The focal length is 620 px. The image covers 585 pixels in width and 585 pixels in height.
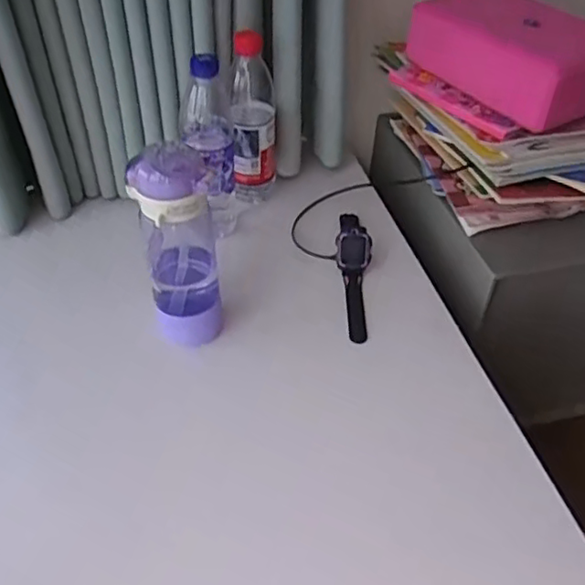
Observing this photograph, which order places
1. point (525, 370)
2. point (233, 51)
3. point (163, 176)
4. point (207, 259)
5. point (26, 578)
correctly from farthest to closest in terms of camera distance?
point (26, 578) > point (525, 370) > point (233, 51) > point (207, 259) > point (163, 176)

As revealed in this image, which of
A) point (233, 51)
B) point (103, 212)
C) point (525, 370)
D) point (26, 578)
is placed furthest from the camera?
point (26, 578)

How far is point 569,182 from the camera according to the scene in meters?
0.699

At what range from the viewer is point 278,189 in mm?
892

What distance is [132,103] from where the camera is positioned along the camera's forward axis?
2.525ft

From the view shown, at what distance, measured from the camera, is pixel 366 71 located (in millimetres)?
902

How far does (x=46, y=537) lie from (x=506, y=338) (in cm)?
108.2

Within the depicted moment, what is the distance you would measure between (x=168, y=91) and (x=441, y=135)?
33.8 cm

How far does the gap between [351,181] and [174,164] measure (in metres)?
0.374

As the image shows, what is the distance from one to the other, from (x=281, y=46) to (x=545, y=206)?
384 millimetres

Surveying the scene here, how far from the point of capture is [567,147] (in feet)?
2.335

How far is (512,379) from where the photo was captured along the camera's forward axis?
92.3cm

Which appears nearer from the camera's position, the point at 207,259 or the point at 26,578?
the point at 207,259

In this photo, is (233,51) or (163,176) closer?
(163,176)

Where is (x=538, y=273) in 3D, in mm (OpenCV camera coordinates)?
(290, -22, 734)

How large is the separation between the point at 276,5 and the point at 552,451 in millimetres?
900

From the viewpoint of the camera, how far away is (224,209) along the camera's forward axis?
0.835 metres

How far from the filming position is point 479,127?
69.4 centimetres

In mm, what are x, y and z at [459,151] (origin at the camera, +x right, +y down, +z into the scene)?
(196, -166, 732)

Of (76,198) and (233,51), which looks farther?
(76,198)

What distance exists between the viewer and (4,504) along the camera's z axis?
136.0cm

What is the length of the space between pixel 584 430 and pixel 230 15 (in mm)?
923

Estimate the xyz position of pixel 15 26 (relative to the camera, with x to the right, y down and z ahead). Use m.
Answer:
(-0.309, -0.296, 0.696)
